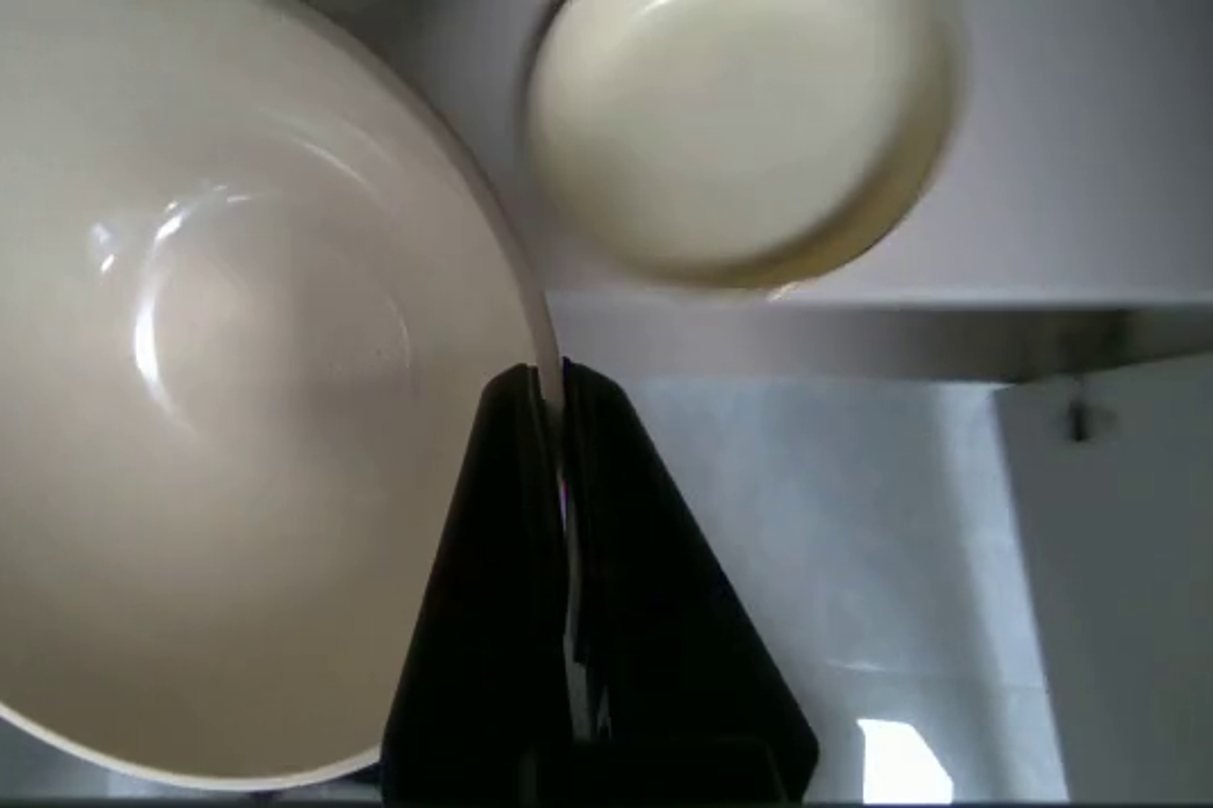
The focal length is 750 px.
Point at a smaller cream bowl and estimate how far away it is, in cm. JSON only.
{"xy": [739, 137], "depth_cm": 29.3}
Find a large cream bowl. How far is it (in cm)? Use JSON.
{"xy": [146, 389], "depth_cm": 18.8}
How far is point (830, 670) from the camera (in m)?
0.64
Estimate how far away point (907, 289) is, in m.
0.27
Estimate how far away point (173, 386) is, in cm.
18.9
